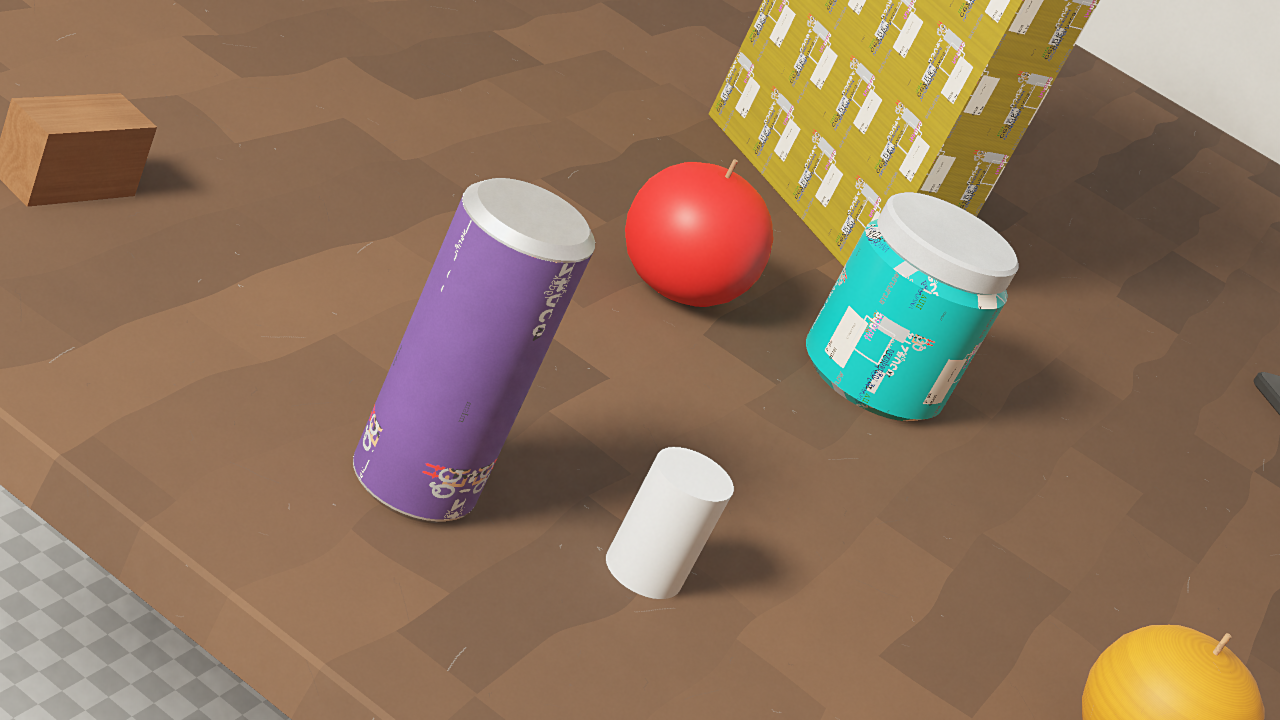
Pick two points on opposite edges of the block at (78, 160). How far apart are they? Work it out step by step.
Real size ≈ 4.6 cm
Opposite edges: (75, 95), (80, 200)
Apparent size = sqrt((80 - 75)^2 + (200 - 95)^2) = 105 px
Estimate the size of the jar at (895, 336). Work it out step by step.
Real size ≈ 11.8 cm
Opposite edges: (857, 405), (965, 211)
Apparent size = sqrt((965 - 857)^2 + (405 - 211)^2) = 222 px
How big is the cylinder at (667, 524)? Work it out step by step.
Real size ≈ 6.1 cm
Opposite edges: (633, 590), (704, 456)
Apparent size = sqrt((704 - 633)^2 + (590 - 456)^2) = 152 px
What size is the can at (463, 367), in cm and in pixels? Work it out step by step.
Real size ≈ 13.9 cm
Opposite edges: (399, 513), (543, 189)
Apparent size = sqrt((543 - 399)^2 + (513 - 189)^2) = 355 px
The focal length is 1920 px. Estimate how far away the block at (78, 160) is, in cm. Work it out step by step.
Distance = focal length * real size / apparent size = 1920 * 4.6 / 105 = 84.1 cm
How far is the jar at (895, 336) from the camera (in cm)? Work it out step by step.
Distance = focal length * real size / apparent size = 1920 * 11.8 / 222 = 102.1 cm
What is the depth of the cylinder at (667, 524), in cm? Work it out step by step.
Distance = focal length * real size / apparent size = 1920 * 6.1 / 152 = 77.1 cm
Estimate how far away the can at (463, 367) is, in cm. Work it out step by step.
Distance = focal length * real size / apparent size = 1920 * 13.9 / 355 = 75.2 cm
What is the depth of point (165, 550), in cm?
68.8
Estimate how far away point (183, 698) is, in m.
1.57
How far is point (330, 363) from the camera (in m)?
0.83
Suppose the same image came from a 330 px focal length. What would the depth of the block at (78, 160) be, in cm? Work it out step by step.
Distance = focal length * real size / apparent size = 330 * 4.6 / 105 = 14.5 cm
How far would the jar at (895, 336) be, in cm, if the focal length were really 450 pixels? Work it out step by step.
Distance = focal length * real size / apparent size = 450 * 11.8 / 222 = 23.9 cm
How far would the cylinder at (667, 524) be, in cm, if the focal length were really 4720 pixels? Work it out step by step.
Distance = focal length * real size / apparent size = 4720 * 6.1 / 152 = 189.4 cm
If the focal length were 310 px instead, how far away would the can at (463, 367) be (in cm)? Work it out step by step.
Distance = focal length * real size / apparent size = 310 * 13.9 / 355 = 12.1 cm
